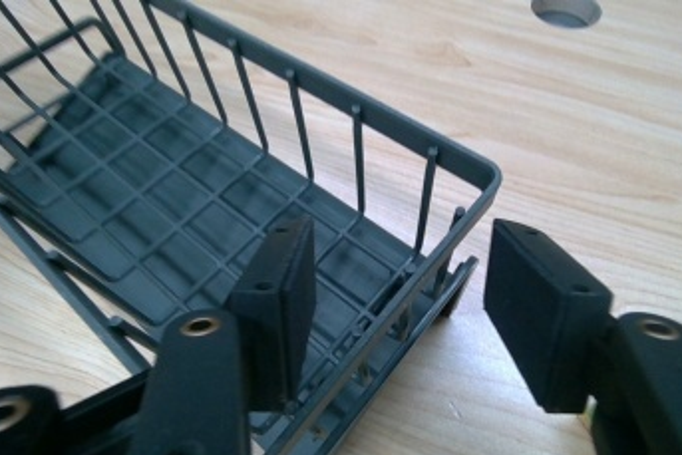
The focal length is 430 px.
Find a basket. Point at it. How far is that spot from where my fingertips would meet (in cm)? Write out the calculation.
Where the fingertips would meet: pixel (401, 263), depth ≈ 11.2 cm
Basket: pixel (126, 167), depth ≈ 22.0 cm
Forward = object depth - fingertip depth = 22.0 - 11.2 = 10.8 cm
Right of the fingertips ≈ -13.2 cm
Down from the fingertips ≈ -4.3 cm
Total distance = √(forward² + right² + down²) = √(10.8² + (-13.2)² + (-4.3)²) = 17.6 cm
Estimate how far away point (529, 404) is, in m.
0.177
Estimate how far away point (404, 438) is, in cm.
17.1
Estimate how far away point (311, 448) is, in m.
0.161
